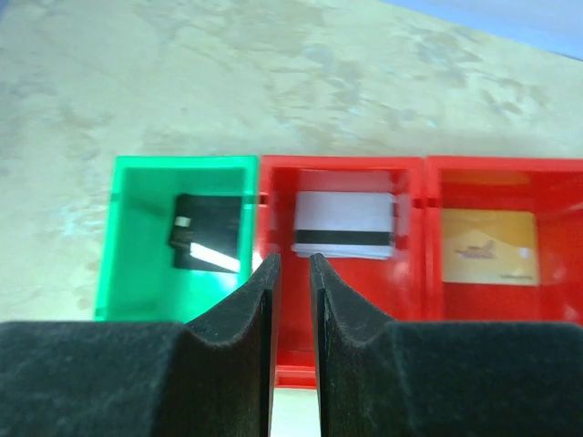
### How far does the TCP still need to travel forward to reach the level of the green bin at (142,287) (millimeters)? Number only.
68

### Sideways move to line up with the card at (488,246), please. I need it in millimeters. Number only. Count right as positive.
+167

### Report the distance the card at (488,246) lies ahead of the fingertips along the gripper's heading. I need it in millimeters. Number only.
96

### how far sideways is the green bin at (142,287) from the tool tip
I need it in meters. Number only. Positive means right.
-0.132

